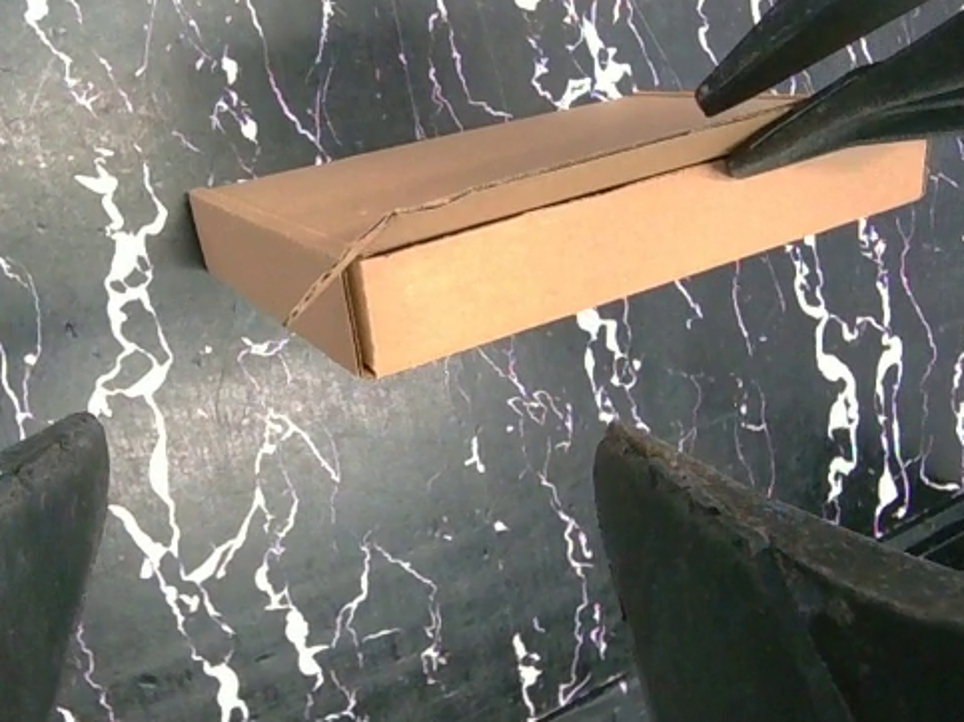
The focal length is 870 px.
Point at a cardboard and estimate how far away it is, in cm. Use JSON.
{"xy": [422, 248], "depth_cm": 19.3}
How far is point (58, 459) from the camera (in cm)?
12.2
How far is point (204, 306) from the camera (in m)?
0.315
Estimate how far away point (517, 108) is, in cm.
35.9
